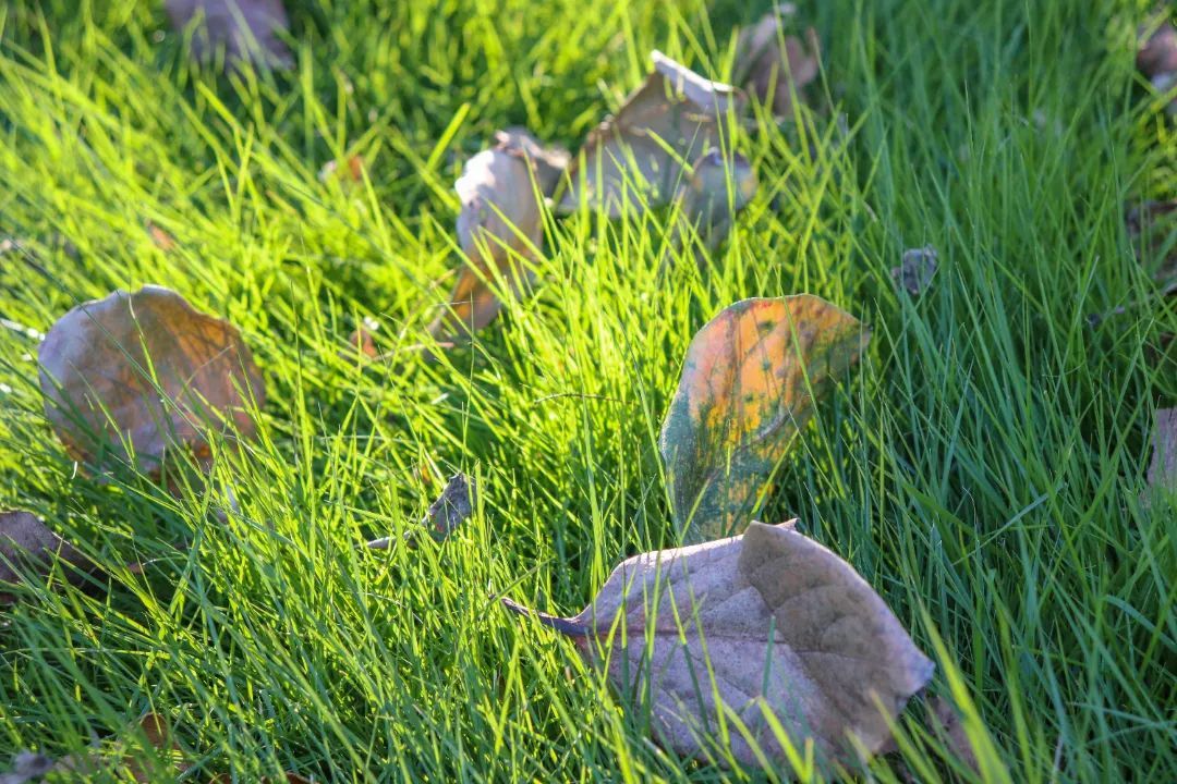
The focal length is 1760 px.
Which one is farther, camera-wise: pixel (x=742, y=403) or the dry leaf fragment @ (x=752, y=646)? pixel (x=742, y=403)
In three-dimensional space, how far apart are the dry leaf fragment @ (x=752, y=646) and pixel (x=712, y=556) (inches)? 1.1 inches
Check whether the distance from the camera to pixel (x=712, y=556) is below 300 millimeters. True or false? false
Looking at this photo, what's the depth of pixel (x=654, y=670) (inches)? 19.5 inches
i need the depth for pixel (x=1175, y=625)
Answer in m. 0.489 meters
